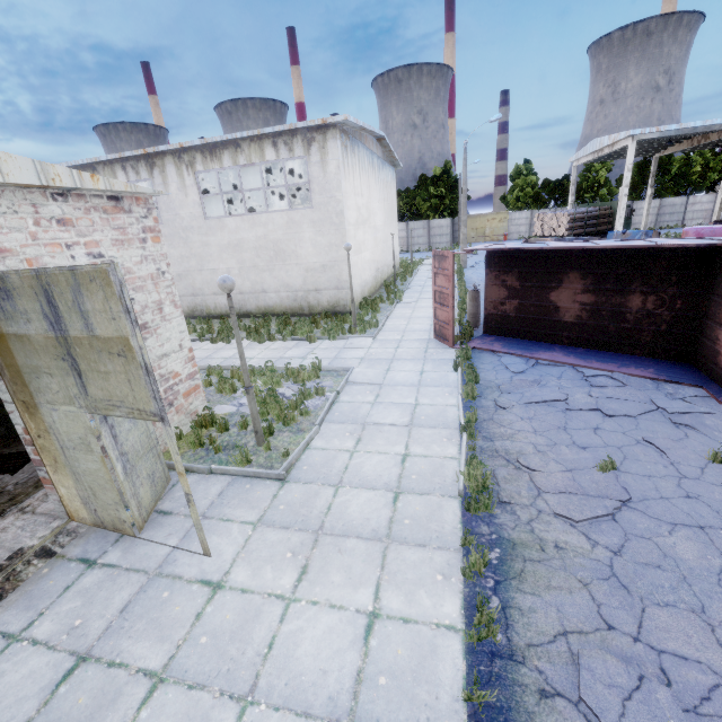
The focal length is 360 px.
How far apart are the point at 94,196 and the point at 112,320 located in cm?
378

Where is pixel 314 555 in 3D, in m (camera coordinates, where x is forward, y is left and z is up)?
(4.87, 0.63, -2.63)

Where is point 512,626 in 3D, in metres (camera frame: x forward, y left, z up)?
(3.83, -1.61, -2.82)

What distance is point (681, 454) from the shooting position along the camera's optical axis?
6.09 meters

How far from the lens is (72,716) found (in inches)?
135

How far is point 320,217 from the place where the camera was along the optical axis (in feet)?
52.9

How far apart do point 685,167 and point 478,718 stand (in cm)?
6486

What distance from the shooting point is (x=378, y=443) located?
23.6ft

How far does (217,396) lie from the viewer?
998cm

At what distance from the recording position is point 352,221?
1714cm

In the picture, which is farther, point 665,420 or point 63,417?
point 665,420

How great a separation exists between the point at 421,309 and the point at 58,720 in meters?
16.2

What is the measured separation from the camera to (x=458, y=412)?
806 centimetres

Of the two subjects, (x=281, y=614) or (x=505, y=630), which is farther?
(x=281, y=614)

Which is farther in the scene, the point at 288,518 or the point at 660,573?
the point at 288,518

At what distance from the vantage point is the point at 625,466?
5969 millimetres

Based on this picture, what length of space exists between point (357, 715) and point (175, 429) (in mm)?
6373

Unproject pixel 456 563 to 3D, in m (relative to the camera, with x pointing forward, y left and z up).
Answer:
(4.58, -1.21, -2.57)

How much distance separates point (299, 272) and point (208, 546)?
46.7ft

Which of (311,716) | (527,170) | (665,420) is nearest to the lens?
(311,716)

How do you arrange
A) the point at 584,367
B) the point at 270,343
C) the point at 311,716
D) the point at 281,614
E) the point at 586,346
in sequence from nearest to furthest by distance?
the point at 311,716, the point at 281,614, the point at 584,367, the point at 586,346, the point at 270,343

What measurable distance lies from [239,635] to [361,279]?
16.6m

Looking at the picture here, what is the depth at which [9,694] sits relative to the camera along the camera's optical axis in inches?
143
